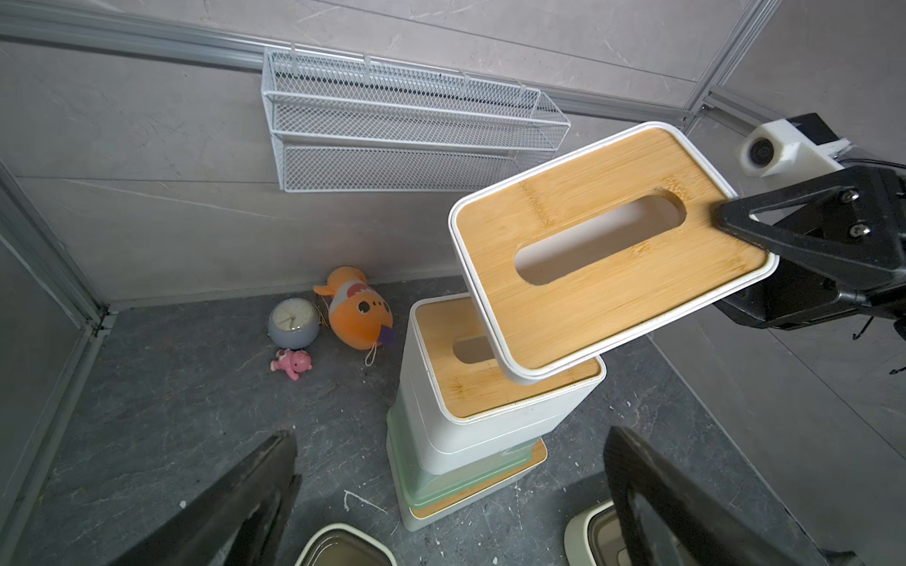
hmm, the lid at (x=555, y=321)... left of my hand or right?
Right.

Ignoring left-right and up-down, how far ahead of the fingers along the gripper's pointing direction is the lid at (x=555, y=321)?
93 millimeters.

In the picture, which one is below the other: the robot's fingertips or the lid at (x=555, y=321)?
The robot's fingertips.

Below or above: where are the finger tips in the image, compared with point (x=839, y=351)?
Below.

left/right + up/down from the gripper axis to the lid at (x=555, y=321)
61 millimeters right, 22 millimeters down.

